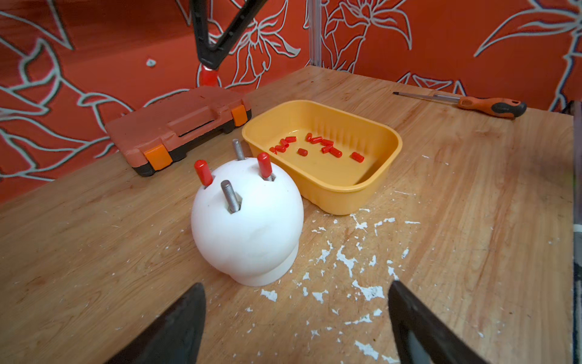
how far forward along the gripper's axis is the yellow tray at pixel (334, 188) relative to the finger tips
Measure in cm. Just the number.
14.5
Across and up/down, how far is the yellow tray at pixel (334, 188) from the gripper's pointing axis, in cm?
4.7 right / 3.2 down
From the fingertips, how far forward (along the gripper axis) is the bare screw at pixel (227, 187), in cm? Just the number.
7.7
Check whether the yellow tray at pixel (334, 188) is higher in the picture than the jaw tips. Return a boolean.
true
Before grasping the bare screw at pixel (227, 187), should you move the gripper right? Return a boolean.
false
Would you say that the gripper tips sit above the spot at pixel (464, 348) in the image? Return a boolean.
true
